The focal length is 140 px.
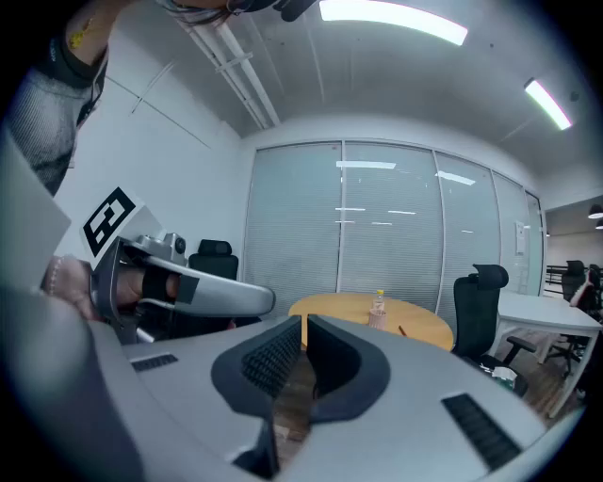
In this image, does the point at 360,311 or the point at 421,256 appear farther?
the point at 421,256

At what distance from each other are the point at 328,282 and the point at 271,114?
2131mm

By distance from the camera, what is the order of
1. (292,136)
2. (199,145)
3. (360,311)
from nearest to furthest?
(360,311), (199,145), (292,136)

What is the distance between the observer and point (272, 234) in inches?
61.22

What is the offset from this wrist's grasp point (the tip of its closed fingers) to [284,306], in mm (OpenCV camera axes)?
(-210, 649, 1399)

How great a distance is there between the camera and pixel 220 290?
3.48 inches

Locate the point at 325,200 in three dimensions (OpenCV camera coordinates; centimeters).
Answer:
(22.9, -45.4, 143.4)

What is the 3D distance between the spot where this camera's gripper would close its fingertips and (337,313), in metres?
0.868

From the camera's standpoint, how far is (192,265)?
1.147m

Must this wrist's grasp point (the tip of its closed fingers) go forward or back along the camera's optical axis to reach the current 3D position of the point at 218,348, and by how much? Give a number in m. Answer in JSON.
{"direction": "back", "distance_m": 0.053}

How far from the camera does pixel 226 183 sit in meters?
1.536

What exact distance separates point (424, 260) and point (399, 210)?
1.867ft

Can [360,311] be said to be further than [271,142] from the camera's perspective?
No

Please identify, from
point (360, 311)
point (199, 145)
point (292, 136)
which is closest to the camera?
point (360, 311)

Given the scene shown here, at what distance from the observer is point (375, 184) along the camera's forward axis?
4.337 feet

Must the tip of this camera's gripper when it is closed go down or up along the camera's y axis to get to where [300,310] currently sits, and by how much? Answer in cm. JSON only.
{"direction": "down", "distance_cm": 37.7}

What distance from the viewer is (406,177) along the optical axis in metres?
1.240

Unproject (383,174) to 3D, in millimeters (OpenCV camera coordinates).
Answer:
(848, -730, 1300)

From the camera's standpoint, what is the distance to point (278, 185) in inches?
61.27

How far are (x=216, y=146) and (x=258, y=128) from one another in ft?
2.364

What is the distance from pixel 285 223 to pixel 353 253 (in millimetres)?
784

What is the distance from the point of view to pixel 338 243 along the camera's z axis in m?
1.396

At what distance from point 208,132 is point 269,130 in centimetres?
80.4

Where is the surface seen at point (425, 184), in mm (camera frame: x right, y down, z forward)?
(1309, -642, 1186)

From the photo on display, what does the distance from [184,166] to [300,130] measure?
1.375 meters

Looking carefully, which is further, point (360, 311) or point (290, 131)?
point (290, 131)

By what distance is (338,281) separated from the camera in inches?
54.28
